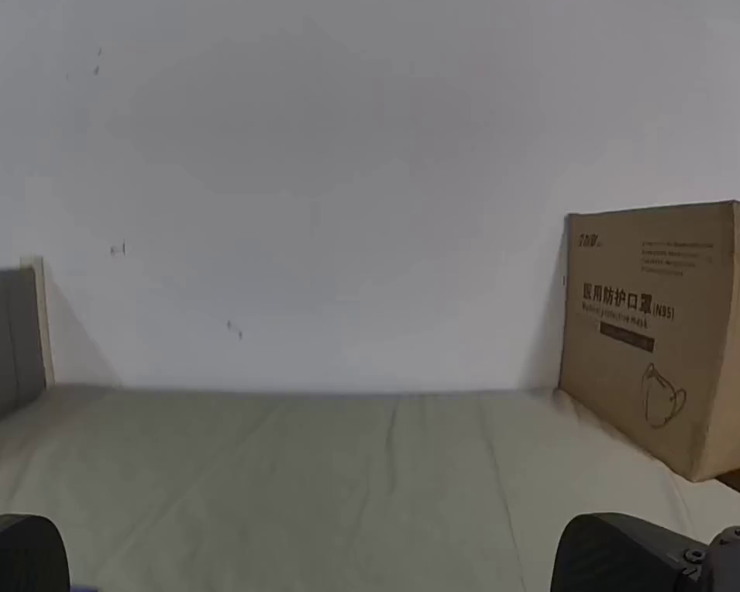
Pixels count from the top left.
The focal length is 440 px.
What's the depth of point (494, 566) in this frame? -> Approximately 47.1 cm
Tell me how far it is between point (49, 248) and point (632, 9). -> Approximately 197.1 cm
Say the depth of point (49, 248). -> Approximately 103.8 cm
Say whether point (536, 325) is located less than 200 cm from the camera that shot this. -> Yes
How far away does point (353, 8) sit from the point where this was shot? -> Approximately 103.9 cm
